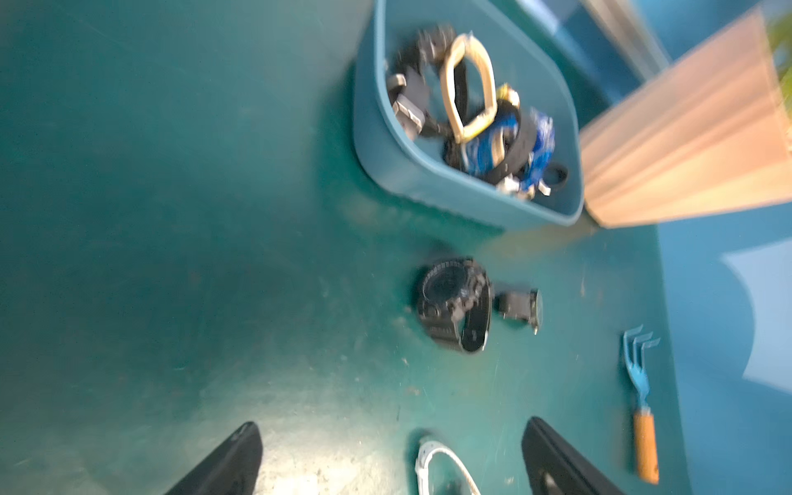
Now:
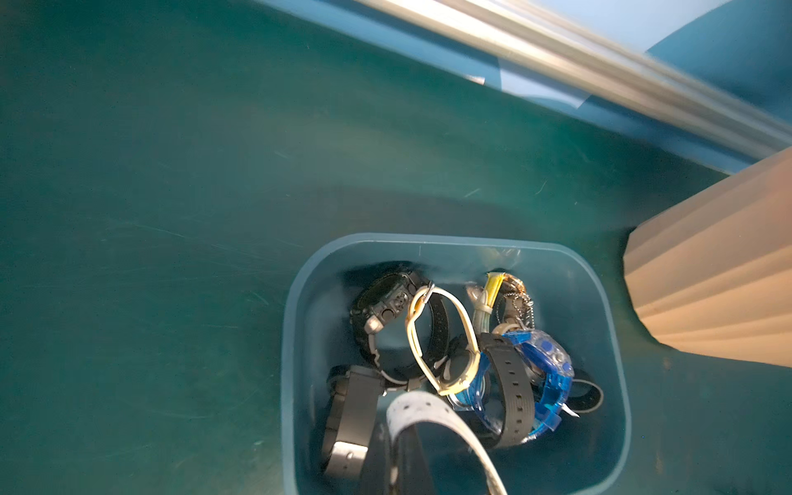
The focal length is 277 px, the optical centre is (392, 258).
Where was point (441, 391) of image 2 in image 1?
[464, 133]
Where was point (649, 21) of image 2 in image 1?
out of view
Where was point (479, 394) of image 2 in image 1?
[490, 146]
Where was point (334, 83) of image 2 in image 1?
out of view
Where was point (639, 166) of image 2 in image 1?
[588, 87]
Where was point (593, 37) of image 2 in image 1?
out of view
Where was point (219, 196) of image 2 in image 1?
out of view
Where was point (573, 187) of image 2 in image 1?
hidden
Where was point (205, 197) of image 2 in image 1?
out of view
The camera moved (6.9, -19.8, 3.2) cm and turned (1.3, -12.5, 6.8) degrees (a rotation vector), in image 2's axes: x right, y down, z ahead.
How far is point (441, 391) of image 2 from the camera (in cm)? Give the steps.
Same point in image 1: (464, 133)
Lens distortion: small, but non-square pixels can throw off triangulation
Depth ≈ 19.7 cm
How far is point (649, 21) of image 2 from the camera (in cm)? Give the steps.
Same point in image 1: out of view, so can't triangulate
Depth ≈ 24.8 cm
